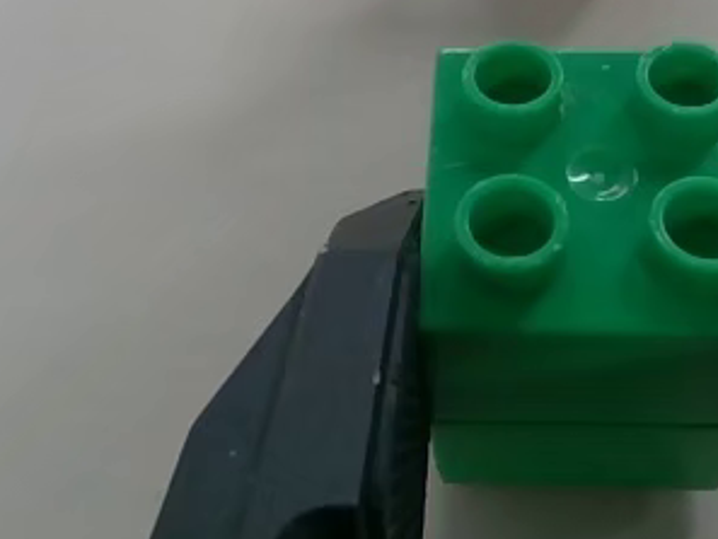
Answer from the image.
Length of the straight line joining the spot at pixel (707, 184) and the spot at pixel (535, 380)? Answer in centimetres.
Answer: Approximately 2.1 cm.
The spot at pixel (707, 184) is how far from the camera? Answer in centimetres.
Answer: Approximately 7.2 cm.
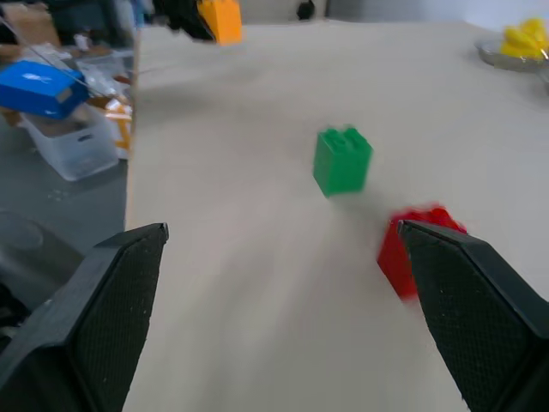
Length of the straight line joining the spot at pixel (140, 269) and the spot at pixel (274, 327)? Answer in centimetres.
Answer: Approximately 10.6 cm.
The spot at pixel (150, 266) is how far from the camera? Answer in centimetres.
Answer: Approximately 9.0 cm.
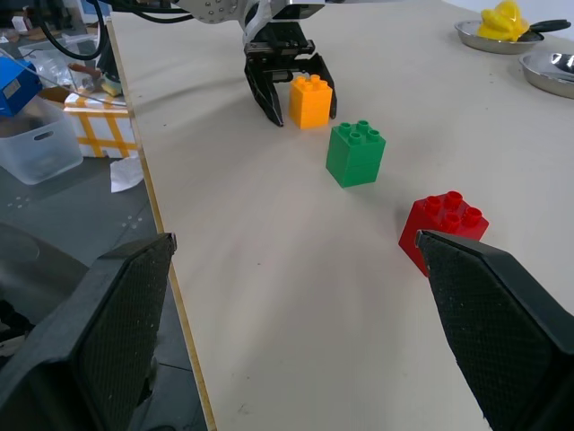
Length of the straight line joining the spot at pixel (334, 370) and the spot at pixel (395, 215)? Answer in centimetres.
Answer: Approximately 12.9 cm.
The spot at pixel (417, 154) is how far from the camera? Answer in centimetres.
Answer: Approximately 32.3 cm.
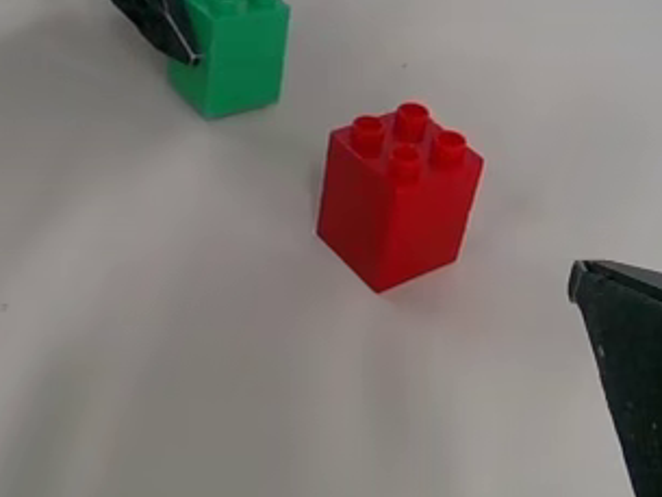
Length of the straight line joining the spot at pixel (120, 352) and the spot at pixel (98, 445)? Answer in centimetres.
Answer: Approximately 2.9 cm.
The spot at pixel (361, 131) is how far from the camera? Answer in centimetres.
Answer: Approximately 23.8 cm.
